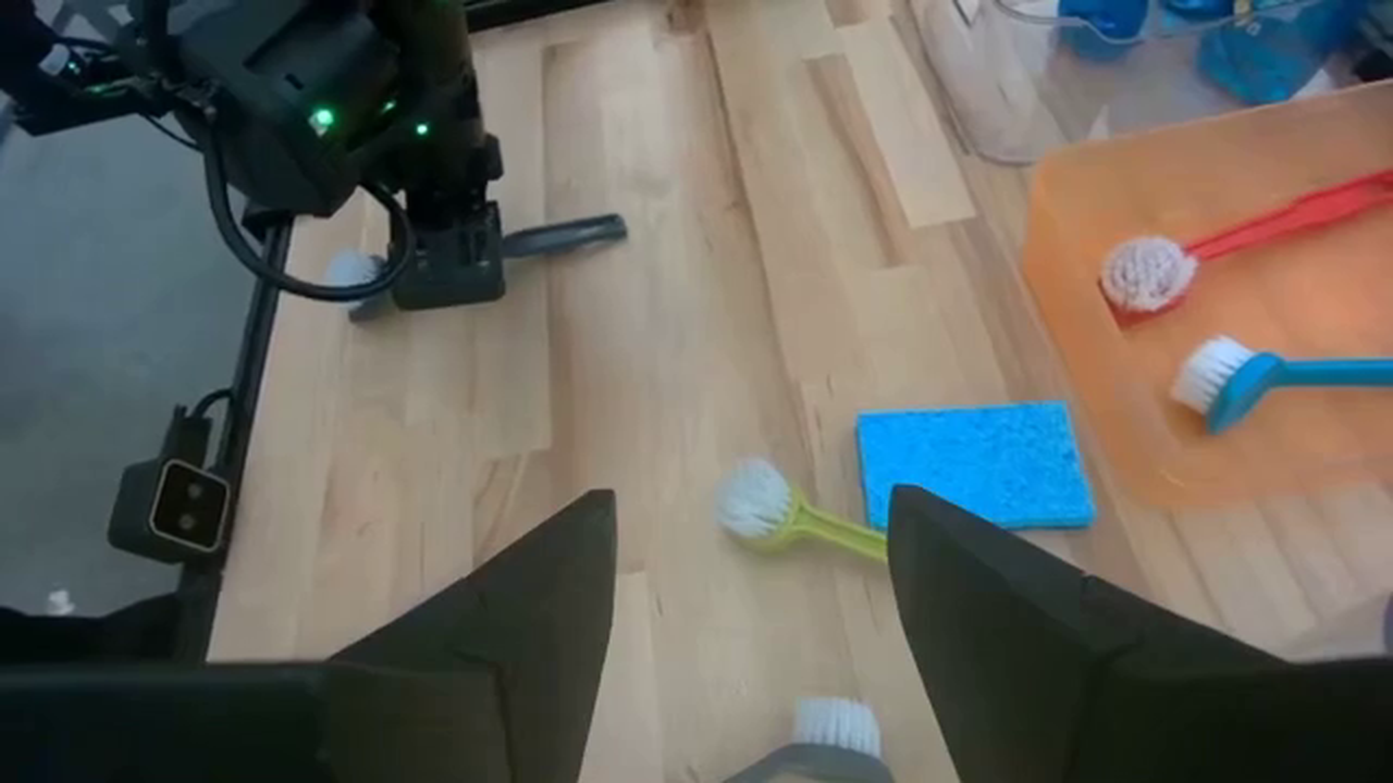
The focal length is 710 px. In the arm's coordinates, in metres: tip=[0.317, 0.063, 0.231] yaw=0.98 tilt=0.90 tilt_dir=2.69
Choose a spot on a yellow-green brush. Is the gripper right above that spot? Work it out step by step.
Yellow-green brush: pixel (817, 523)
Going straight down, the gripper lands at: (806, 701)
Gap right in the picture ~ 0.012 m
Gap up in the picture ~ 0.078 m
Picture right, in the arm's axes = (cos(yaw), sin(yaw)) = (cos(0.98), sin(0.98)) = (0.557, 0.830)
Picture up, in the arm's axes = (-sin(yaw), cos(yaw)) = (-0.830, 0.557)
Move = gap right * picture right + gap up * picture up = 0.012 * (0.557, 0.830) + 0.078 * (-0.830, 0.557) = (-0.058, 0.053) m
Goal = tip + move = (0.317, 0.063) + (-0.058, 0.053) = (0.259, 0.116) m
Distance to move = sqrt((-0.058)**2 + 0.053**2) = 0.079 m
Lined up (within 0.02 m)? 0.079 >= 0.02, so no
